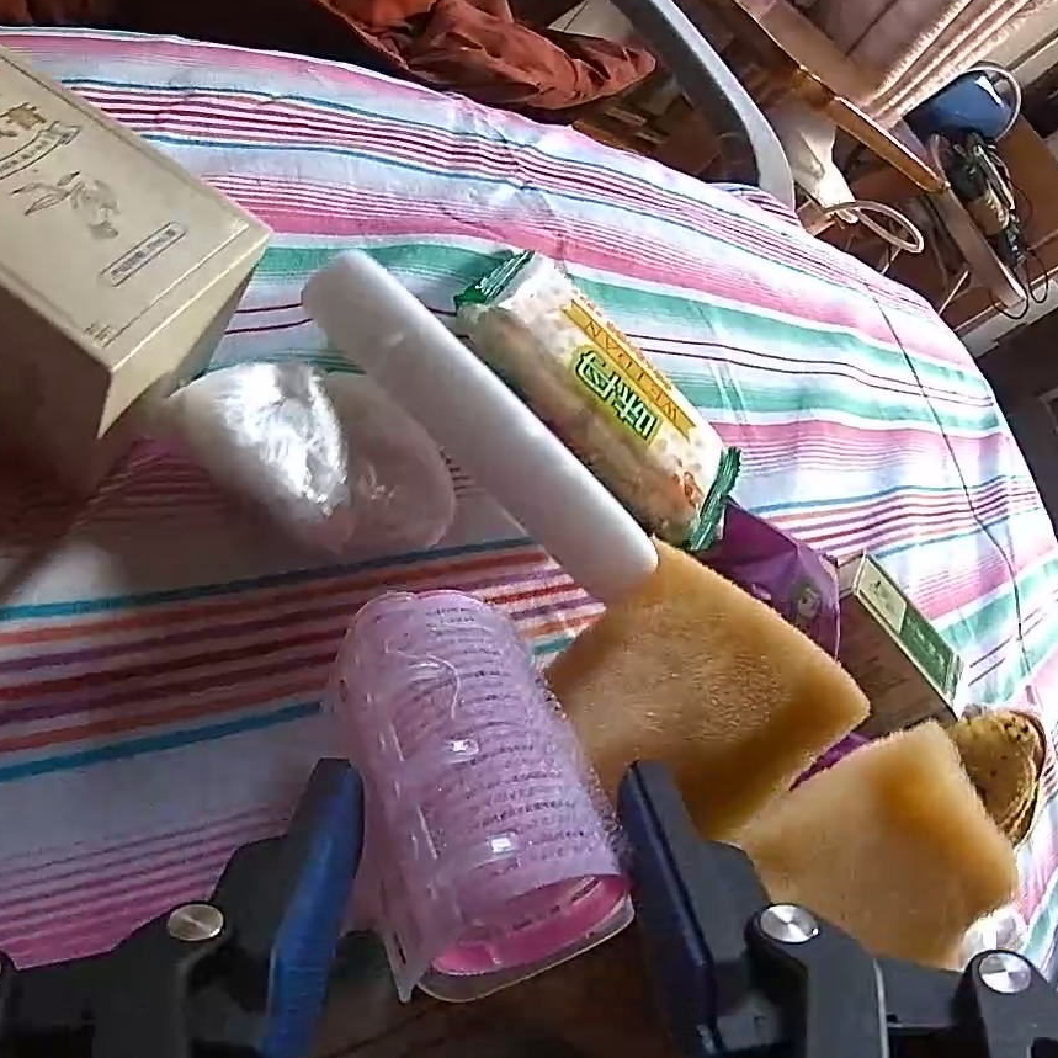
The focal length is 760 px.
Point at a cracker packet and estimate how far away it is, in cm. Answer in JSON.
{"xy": [605, 395], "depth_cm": 22.3}
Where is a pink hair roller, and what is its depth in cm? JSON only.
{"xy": [469, 703], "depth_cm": 11.0}
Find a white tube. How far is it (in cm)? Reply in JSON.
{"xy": [469, 408], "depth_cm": 15.0}
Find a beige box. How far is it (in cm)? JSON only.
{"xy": [38, 235], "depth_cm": 10.8}
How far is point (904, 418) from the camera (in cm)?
41.0
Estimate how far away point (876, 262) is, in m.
1.50
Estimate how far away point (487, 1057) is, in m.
0.14
